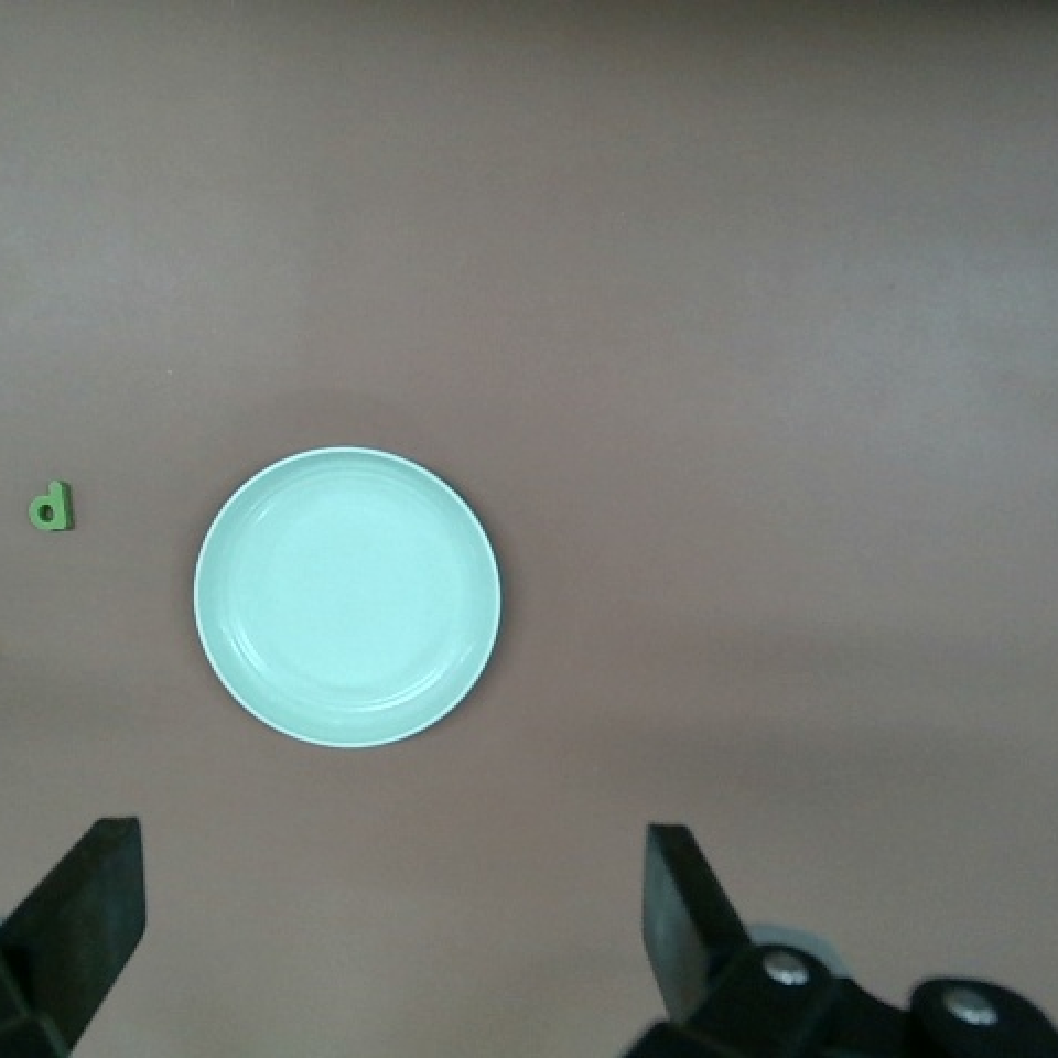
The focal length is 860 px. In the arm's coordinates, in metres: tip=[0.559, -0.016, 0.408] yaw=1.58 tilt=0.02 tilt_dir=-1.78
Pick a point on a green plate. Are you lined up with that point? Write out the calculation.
Green plate: pixel (347, 598)
Going straight down, the gripper lands at: (444, 554)
Error right in the image: about -0.066 m
Error up in the image: about -0.030 m
Image right, in the arm's axes = (cos(yaw), sin(yaw)) = (cos(1.58), sin(1.58)) = (-0.009, 1.000)
Image up, in the arm's axes = (-sin(yaw), cos(yaw)) = (-1.000, -0.009)
Move = error right * image right + error up * image up = -0.066 * (-0.009, 1.000) + (-0.030) * (-1.000, -0.009) = (0.031, -0.066) m
Goal = tip + move = (0.559, -0.016) + (0.031, -0.066) = (0.590, -0.082) m
Distance to move = sqrt(0.031^2 + (-0.066)^2) = 0.073 m
Lined up (within 0.02 m)? 0.073 >= 0.02, so no
